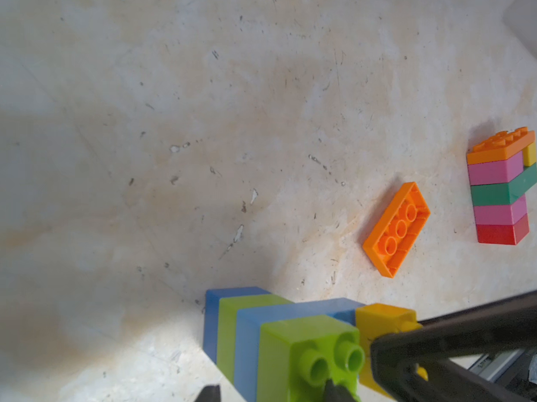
Cutting the print down the middle and keeping only the left piece, would you still have most of the orange oblong plastic brick near column 390, row 239?
no
With only leftward moves allowed in the camera's view, which of the orange oblong plastic brick near column 390, row 239 or the blue brick near column 247, row 336 should be moved to close the gap between them?
the orange oblong plastic brick
If two balls were rolled at equal speed straight from the camera, one to the orange oblong plastic brick near column 390, row 239 and one to the blue brick near column 247, row 336, which object would be hit first, the blue brick near column 247, row 336 or the orange oblong plastic brick near column 390, row 239?
the blue brick
